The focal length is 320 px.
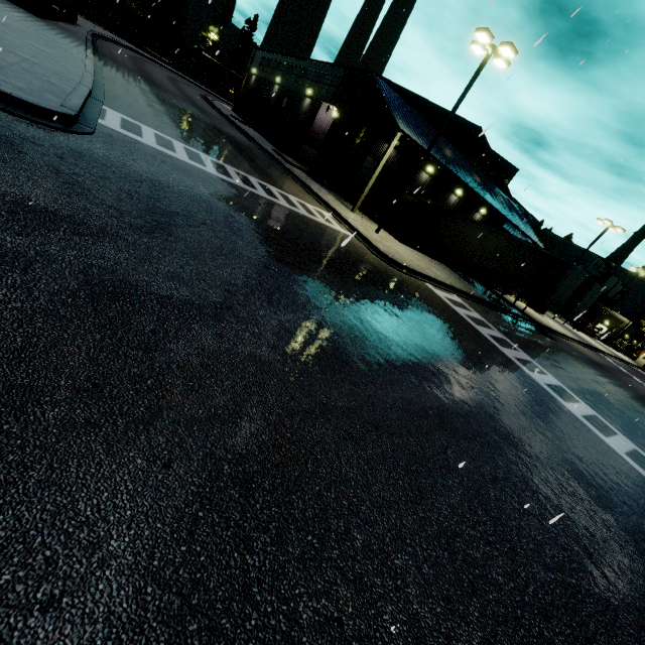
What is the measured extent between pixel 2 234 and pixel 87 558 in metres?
3.91

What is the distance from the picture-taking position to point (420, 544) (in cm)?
334

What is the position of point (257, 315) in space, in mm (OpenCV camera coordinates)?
(-1070, -108, 5309)

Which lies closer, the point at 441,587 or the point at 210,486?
the point at 210,486

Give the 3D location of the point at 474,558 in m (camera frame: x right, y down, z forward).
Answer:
(1.67, 2.60, 3.55)

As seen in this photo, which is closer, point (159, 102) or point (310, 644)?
point (310, 644)

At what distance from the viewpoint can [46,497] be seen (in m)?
2.13

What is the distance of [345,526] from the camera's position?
3062 mm

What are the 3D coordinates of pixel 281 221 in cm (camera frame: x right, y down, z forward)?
(-140, -348, 1109)

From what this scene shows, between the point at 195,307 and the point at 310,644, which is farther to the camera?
the point at 195,307

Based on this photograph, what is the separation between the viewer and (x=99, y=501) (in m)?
2.25

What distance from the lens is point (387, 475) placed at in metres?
3.90

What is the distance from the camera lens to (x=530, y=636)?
3133 millimetres

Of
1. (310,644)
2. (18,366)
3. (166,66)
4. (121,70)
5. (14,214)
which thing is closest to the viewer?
(310,644)

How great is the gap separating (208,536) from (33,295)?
301 cm

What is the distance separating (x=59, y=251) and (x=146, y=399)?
2.57m

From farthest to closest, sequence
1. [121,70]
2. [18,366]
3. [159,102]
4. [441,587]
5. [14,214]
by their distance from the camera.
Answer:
[121,70] > [159,102] > [14,214] > [441,587] > [18,366]

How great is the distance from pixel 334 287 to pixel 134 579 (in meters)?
6.97

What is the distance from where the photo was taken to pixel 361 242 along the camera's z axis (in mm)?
15469

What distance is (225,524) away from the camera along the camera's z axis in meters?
2.55

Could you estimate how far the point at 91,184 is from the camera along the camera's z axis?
6027 mm

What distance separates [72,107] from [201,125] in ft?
43.4

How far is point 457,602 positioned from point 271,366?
10.3 feet
